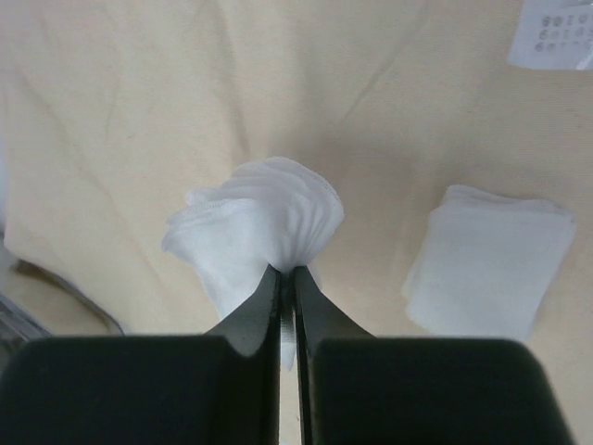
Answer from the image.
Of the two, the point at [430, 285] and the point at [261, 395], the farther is the point at [430, 285].
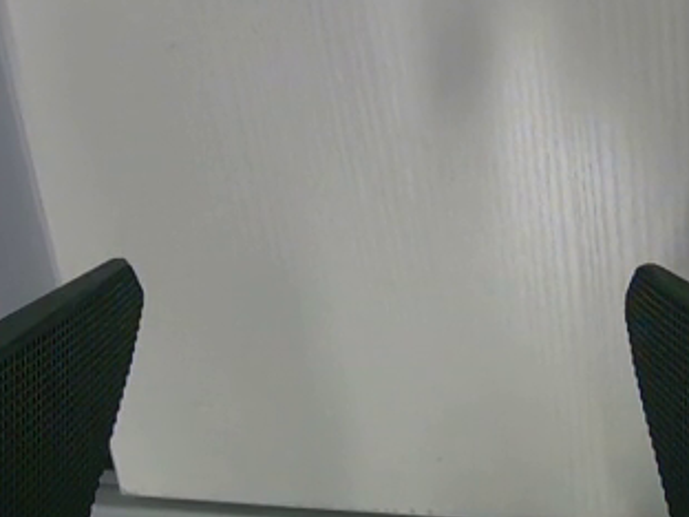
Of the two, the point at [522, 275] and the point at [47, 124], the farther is the point at [47, 124].
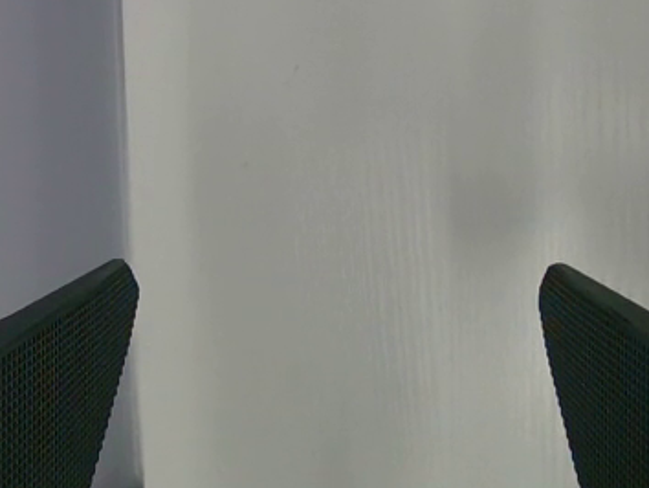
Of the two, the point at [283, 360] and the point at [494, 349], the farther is the point at [283, 360].
